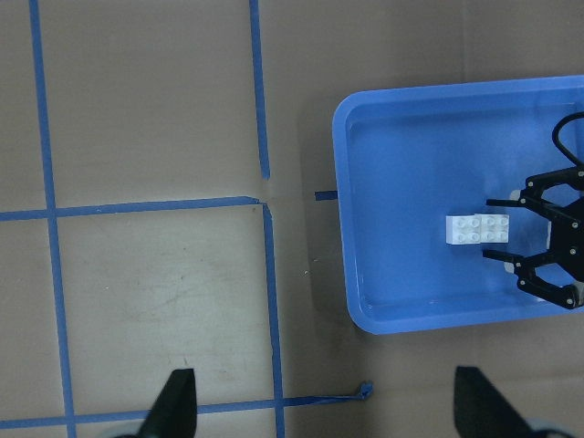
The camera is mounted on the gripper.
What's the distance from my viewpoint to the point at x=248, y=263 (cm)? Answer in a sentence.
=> The point at x=248, y=263 sits about 49.2 cm away.
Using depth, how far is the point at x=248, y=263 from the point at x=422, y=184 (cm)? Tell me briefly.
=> ~22.3 cm
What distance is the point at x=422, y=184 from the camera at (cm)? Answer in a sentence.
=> Its depth is about 49.5 cm.
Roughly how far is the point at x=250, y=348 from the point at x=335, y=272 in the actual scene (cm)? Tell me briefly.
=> About 13.4 cm.
